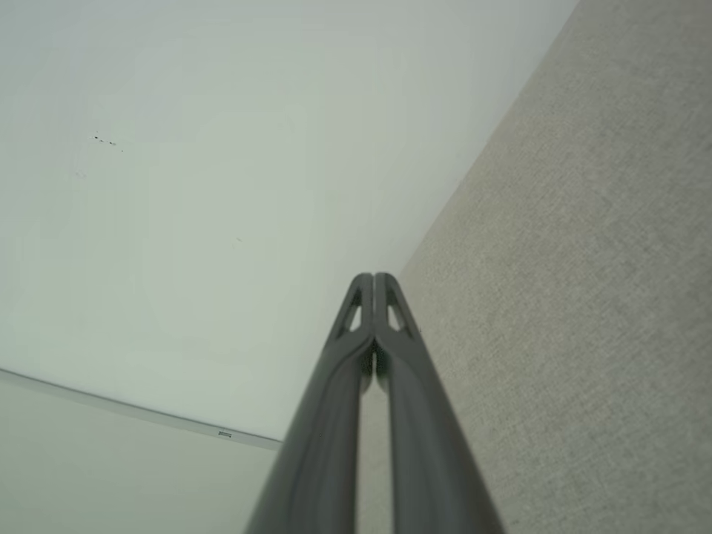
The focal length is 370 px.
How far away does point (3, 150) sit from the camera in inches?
24.93

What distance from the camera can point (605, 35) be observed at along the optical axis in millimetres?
248

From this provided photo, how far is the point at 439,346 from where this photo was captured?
31.0 centimetres

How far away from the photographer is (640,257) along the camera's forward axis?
0.543 ft

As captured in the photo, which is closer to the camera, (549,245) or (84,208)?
(549,245)

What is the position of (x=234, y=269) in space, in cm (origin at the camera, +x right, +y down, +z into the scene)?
(-24.8, 0.4, 75.0)

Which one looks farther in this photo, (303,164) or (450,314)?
(303,164)

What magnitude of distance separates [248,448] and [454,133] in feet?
3.523

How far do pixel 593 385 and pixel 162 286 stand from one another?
32.50 inches

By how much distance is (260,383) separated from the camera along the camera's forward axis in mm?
976

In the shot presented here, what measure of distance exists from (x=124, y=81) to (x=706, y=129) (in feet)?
2.266

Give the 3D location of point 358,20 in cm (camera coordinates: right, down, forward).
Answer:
(0.3, -33.5, 48.1)

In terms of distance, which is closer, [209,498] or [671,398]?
[671,398]

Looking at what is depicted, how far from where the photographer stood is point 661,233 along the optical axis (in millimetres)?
160

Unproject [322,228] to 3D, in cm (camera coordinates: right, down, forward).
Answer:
(-6.3, -7.3, 67.5)

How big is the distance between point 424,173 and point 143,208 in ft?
1.708

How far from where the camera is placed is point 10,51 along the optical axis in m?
0.536

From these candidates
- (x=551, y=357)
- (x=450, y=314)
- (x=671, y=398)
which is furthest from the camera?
(x=450, y=314)

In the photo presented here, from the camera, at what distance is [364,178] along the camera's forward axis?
2.008ft

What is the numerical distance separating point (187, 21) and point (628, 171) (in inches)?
22.63

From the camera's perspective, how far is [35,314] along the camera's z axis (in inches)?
34.72

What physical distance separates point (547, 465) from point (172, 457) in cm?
119.4

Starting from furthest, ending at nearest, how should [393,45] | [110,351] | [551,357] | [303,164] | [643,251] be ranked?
1. [110,351]
2. [303,164]
3. [393,45]
4. [551,357]
5. [643,251]
